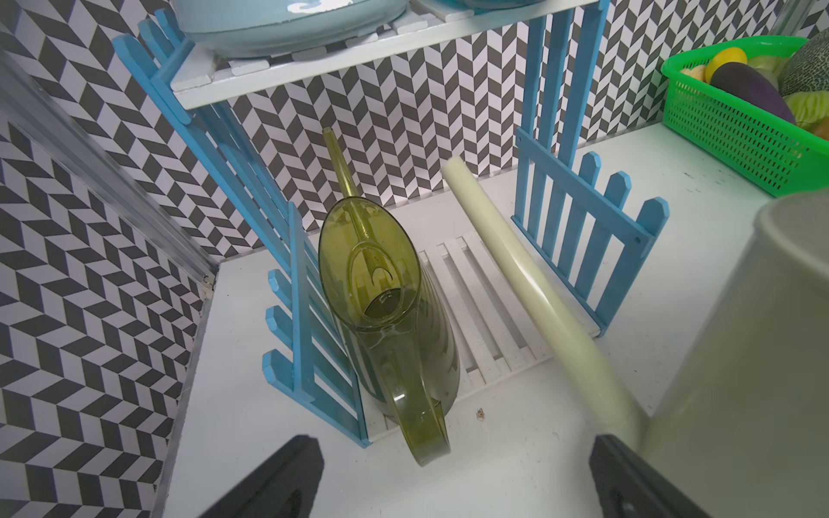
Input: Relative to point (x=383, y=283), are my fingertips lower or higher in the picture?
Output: The fingertips are lower in the picture.
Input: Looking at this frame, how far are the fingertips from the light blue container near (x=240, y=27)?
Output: The light blue container near (x=240, y=27) is 16.9 cm away.
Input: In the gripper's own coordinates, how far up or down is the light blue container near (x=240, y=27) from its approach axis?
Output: In the gripper's frame, the vertical correction needed to align with the light blue container near (x=240, y=27) is 11.9 cm up.
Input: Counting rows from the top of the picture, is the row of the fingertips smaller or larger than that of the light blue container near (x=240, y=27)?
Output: The row number is larger for the fingertips.
